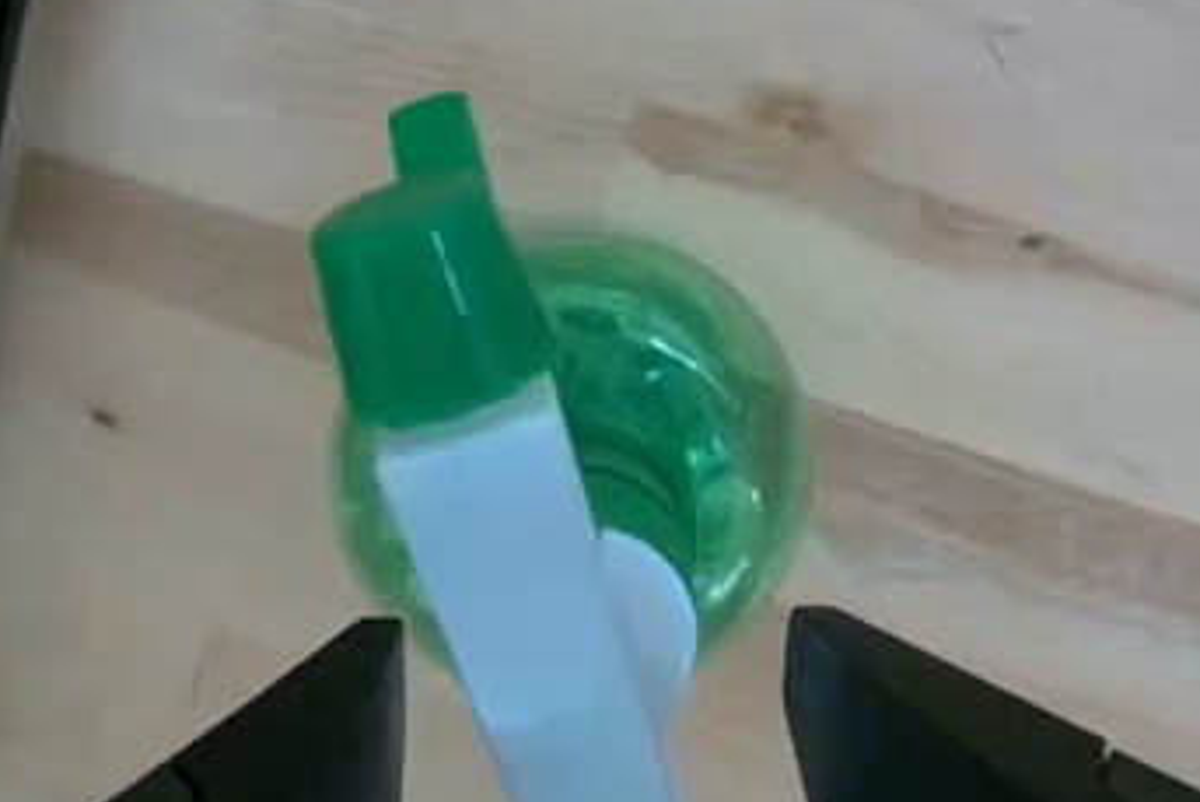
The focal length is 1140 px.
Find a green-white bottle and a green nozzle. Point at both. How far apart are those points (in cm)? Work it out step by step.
Green-white bottle: at (600, 579), depth ≈ 9.2 cm
Green nozzle: at (439, 320), depth ≈ 7.9 cm
Difference in the image plane ≈ 2.3 cm
Depth difference = 9.2 - 7.9 = 1.3 cm
Straight-line distance = √(difference in the image plane² + depth difference²) = √(2.3² + 1.3²) = 2.6 cm
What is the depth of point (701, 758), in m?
0.273
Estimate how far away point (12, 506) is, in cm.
27.0
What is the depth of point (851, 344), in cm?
24.5
